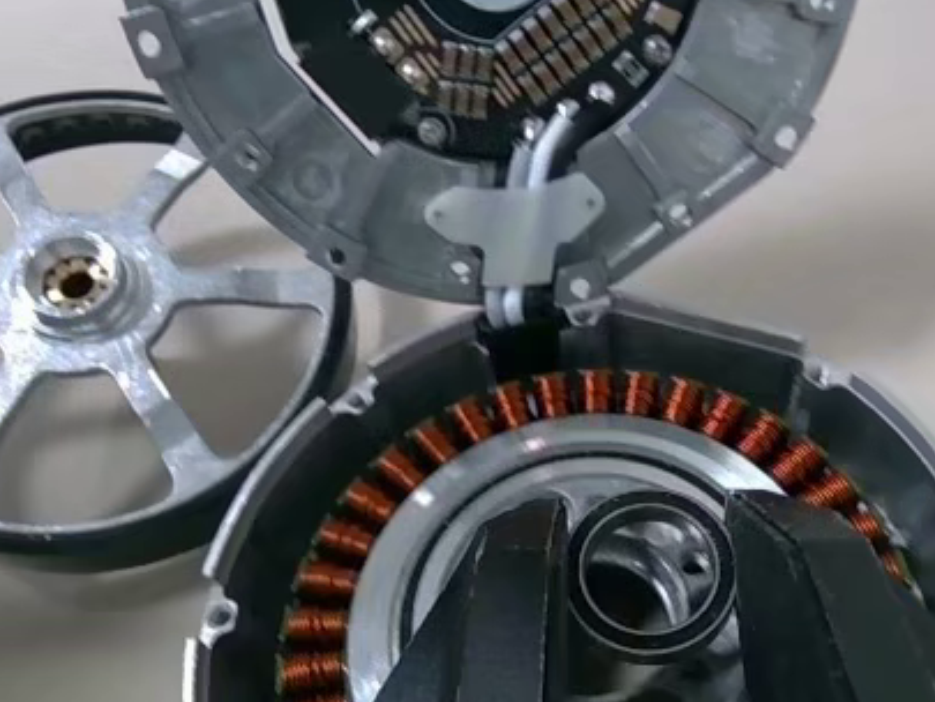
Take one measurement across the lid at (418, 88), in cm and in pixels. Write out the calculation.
True size ≈ 8.5 cm
Edges: (162, 88), (820, 88)
Size in pixels = 820 - 162 = 658 px
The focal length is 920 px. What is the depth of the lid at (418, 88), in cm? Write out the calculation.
Depth = focal length × true size / size in pixels = 920 × 8.5 / 658 = 11.9 cm
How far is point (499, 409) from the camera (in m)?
0.130
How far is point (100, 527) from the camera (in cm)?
13.5
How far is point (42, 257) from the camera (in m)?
0.142
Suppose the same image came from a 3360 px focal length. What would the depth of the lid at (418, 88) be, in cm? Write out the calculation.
Depth = focal length × true size / size in pixels = 3360 × 8.5 / 658 = 43.4 cm
